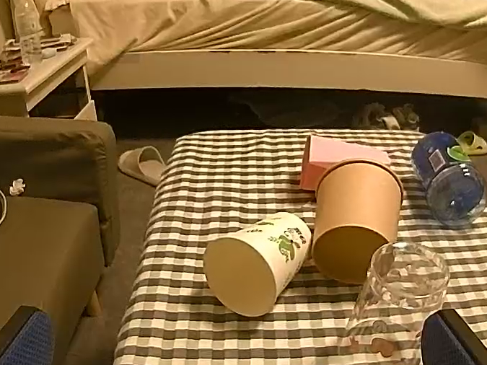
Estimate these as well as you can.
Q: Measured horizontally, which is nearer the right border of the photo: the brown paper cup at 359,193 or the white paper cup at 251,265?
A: the brown paper cup
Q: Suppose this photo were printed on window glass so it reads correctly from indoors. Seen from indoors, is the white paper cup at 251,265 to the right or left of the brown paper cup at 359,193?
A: left
